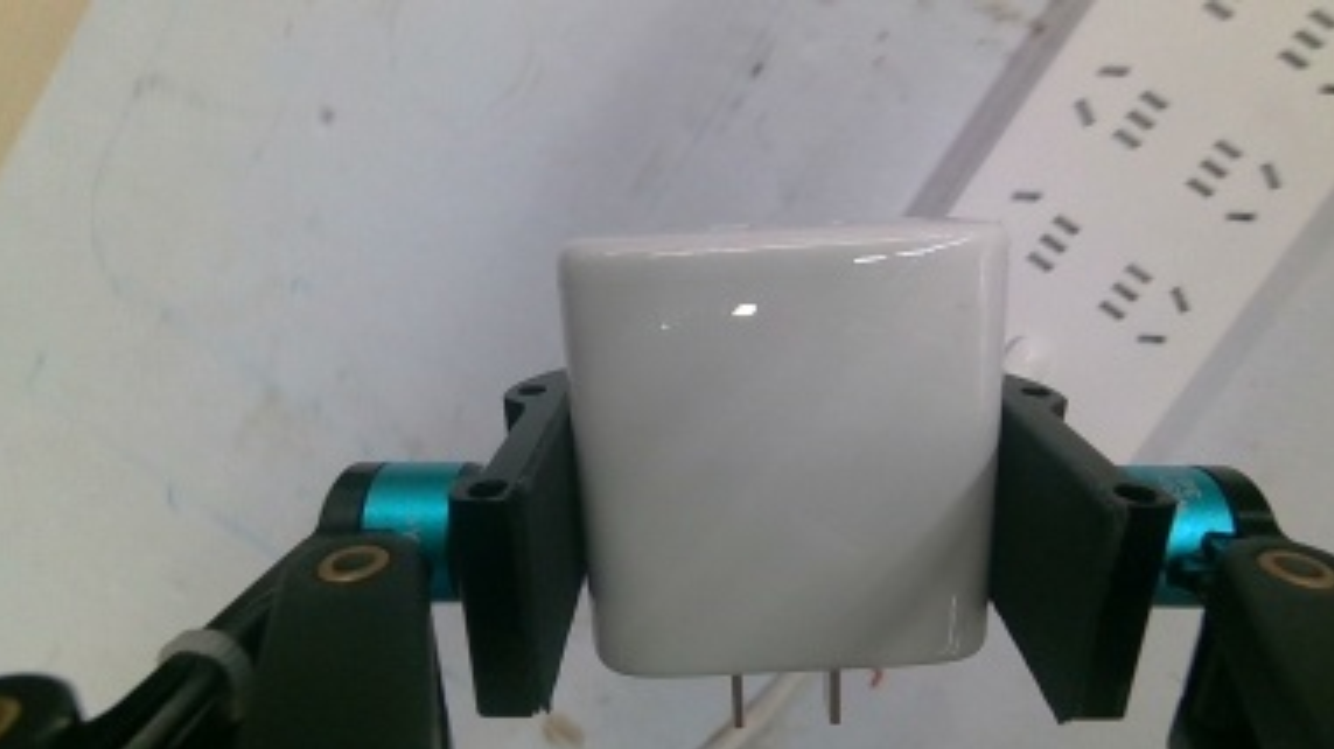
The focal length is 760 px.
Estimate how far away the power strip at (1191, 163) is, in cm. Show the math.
Physical size ~ 8.6 cm
Endpoints: (1055, 60), (1295, 242)
Size in the image = sqrt((1295 - 1055)**2 + (242 - 60)**2) = 301 px
Distance = focal length * physical size / size in the image = 760 * 8.6 / 301 = 21.7 cm
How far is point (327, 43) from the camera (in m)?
0.259
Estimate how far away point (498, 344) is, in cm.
26.2
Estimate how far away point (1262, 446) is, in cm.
24.7
